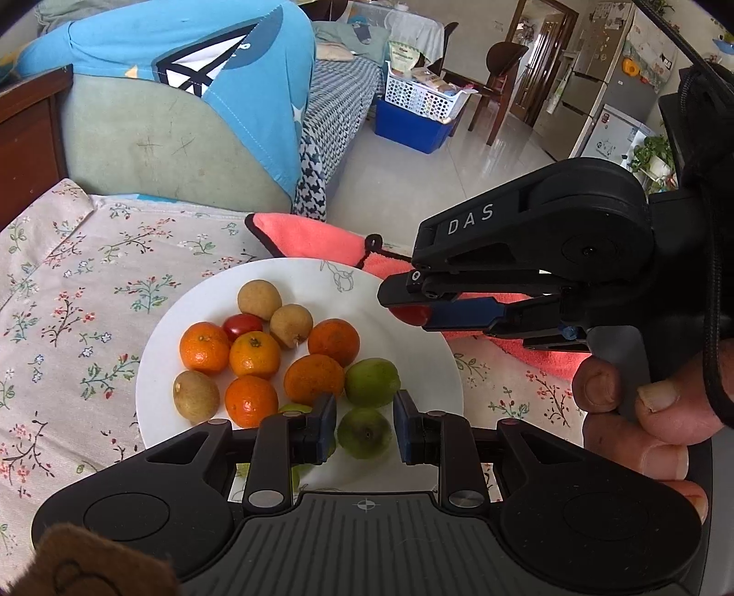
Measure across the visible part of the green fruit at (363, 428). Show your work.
Real span ≈ 2.7 cm
Edge pixels: (363, 408), (363, 459)
Span in the image = 459 - 408 = 51 px
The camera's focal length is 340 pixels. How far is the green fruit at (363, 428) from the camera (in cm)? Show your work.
Distance from the camera = focal length × real span / span in the image = 340 × 2.7 / 51 = 18.0 cm
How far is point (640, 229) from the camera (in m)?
0.07
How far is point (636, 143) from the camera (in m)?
1.57
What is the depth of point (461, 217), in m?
0.11
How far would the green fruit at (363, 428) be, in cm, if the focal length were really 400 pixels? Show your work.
Distance from the camera = focal length × real span / span in the image = 400 × 2.7 / 51 = 21.2 cm
